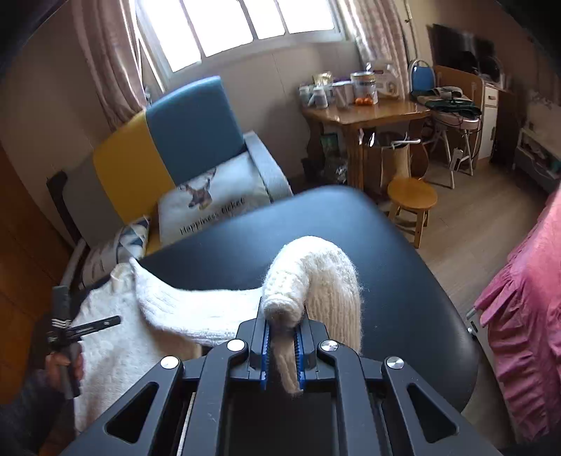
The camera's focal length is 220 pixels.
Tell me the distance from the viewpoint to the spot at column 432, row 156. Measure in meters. 1.305m
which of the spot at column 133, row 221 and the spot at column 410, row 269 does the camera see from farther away The spot at column 133, row 221
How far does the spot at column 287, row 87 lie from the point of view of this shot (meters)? 1.001m
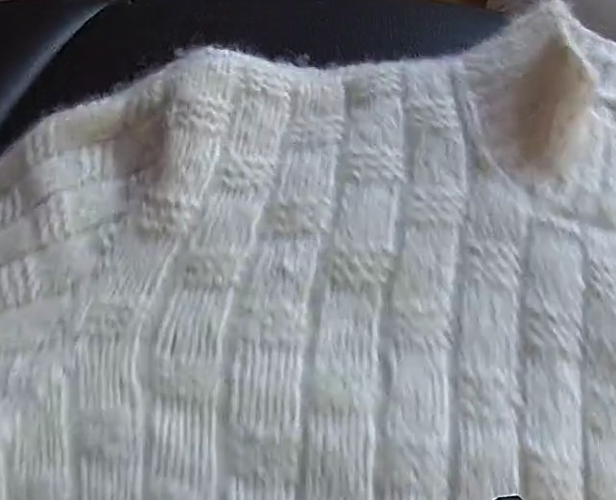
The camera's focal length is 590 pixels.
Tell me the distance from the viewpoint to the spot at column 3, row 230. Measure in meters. 0.195m
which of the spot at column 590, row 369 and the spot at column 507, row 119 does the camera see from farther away The spot at column 507, row 119
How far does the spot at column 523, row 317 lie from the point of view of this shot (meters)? 0.158m
